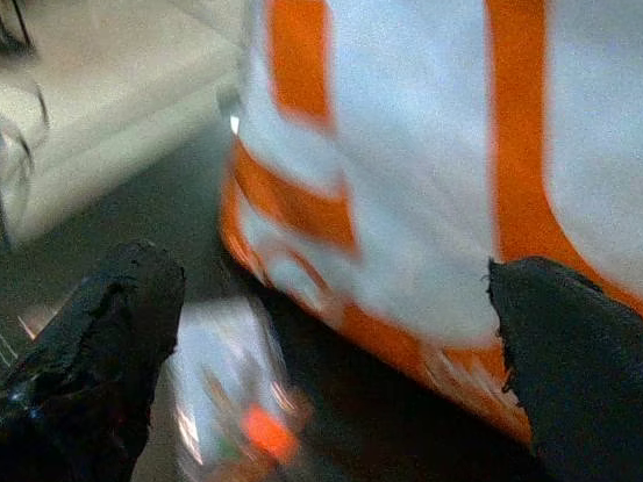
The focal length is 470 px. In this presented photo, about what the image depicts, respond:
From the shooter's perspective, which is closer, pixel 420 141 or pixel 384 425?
pixel 420 141

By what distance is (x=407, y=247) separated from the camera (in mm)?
202

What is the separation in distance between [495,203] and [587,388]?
0.100 m

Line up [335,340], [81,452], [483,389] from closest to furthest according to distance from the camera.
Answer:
[81,452] < [483,389] < [335,340]

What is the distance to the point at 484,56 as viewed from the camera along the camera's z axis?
0.142 meters

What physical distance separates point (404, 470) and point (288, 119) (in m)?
0.193

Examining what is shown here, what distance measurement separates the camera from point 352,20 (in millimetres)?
166

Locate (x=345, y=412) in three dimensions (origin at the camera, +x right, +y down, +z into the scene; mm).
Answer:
(14, 97, 270)

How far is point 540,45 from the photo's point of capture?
13.1cm

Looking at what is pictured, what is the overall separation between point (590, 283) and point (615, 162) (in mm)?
68

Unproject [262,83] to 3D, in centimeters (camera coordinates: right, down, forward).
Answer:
(-2.7, -7.3, 21.4)

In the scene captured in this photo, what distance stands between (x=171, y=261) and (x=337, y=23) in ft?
0.393

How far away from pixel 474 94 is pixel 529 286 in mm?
82

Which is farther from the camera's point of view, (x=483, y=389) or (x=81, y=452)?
(x=483, y=389)

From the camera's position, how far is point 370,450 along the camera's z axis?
0.260 metres

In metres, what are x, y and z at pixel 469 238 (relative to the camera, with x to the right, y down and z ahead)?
(0.056, -0.001, 0.180)

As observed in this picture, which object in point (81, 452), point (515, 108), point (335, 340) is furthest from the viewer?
point (335, 340)

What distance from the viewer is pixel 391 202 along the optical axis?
0.635 ft

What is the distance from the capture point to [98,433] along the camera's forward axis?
64 millimetres

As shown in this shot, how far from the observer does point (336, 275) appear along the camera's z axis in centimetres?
24.4

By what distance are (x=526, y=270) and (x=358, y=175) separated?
11.2 cm

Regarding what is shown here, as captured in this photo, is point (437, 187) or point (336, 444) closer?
point (437, 187)

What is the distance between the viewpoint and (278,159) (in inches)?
8.97
